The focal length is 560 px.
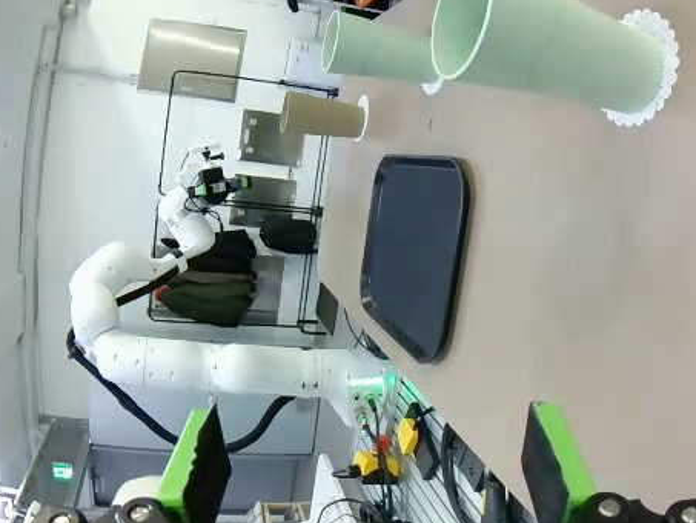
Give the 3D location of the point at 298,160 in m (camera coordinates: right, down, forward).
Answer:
(-0.414, -0.843, 4.612)

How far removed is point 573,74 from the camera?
337 millimetres

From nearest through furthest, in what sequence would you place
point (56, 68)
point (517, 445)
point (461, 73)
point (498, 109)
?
point (461, 73) → point (517, 445) → point (498, 109) → point (56, 68)

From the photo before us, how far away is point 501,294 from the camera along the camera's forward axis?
0.56 metres

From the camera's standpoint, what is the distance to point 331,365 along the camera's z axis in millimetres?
1188

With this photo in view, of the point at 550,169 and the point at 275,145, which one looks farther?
the point at 275,145

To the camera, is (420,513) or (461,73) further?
(420,513)

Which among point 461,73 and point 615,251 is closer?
point 461,73

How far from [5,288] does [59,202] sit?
968 mm

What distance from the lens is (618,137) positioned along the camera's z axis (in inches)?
15.79

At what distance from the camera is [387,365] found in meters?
1.21

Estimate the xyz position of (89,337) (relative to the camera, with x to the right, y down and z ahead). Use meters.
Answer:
(-0.554, 0.162, 1.101)

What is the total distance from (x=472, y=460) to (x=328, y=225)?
67.4cm

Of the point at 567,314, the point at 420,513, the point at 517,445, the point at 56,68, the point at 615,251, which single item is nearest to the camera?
the point at 615,251

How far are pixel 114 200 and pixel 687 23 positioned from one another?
4679 mm

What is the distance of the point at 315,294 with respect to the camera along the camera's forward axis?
187.33 inches

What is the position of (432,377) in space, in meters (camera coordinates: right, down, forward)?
(0.108, 0.149, 0.698)

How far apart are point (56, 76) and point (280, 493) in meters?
4.28

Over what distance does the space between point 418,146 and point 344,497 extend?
87.1 centimetres

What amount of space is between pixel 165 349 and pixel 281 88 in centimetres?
379.4

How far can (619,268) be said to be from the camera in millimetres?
393

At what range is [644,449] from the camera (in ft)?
1.14

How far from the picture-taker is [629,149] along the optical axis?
387 millimetres
